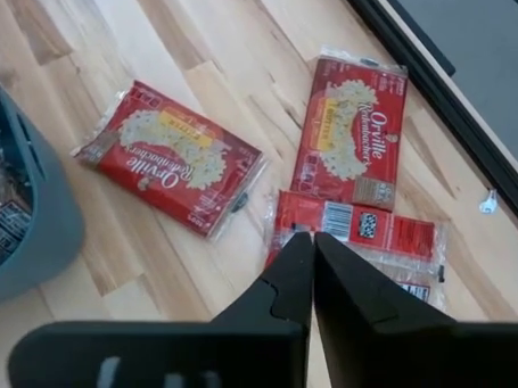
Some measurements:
How wide is the red popcorn bag located at <161, 149> where the fingers would close on it? I need it in centimetres. No need to be exact. Reply in plain English.

The real width of the red popcorn bag located at <161, 149> is roughly 10 cm.

What size is the red popcorn bag located at <161, 149> along its longest edge? I need it in centimetres. No need to be exact. Reply in plain English.

At its longest, the red popcorn bag located at <161, 149> measures roughly 18 cm.

